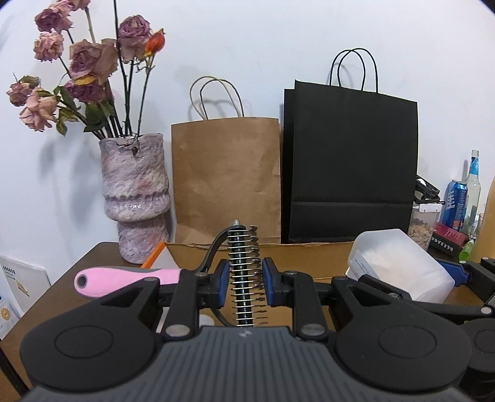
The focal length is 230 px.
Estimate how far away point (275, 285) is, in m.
0.103
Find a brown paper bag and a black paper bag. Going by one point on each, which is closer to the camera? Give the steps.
Brown paper bag: at (225, 162), depth ≈ 39.8 cm
Black paper bag: at (349, 145), depth ≈ 34.4 cm
Depths: 34.4 < 39.8
Answer: black paper bag
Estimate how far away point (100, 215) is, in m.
0.495
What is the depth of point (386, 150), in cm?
34.0
